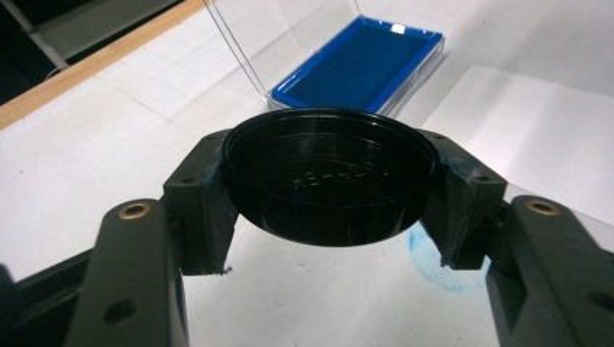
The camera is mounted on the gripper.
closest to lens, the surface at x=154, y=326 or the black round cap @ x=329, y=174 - The surface at x=154, y=326.
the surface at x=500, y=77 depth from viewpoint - 246 mm.
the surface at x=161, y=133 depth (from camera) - 266 mm.
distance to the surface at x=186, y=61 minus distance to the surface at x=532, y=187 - 150 mm.
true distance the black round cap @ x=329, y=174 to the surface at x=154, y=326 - 60 mm.
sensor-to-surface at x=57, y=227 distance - 219 mm.
